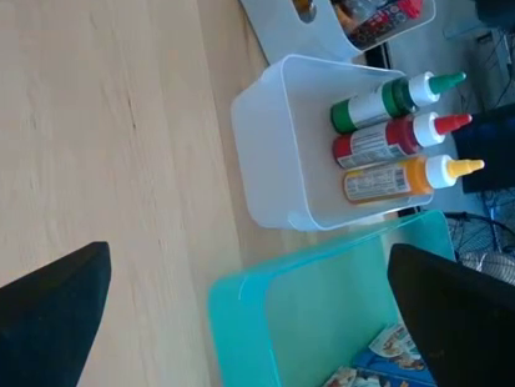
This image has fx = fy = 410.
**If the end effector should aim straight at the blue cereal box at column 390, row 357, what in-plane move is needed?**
14.4 centimeters to the right, then 20.8 centimeters down

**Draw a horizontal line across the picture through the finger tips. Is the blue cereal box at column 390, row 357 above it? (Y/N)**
N

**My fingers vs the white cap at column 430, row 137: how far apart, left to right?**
16.8 centimeters to the right

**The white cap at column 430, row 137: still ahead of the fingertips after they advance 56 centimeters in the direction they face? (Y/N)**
N

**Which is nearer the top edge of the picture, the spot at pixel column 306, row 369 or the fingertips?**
the fingertips

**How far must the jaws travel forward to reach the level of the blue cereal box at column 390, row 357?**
18.8 centimeters

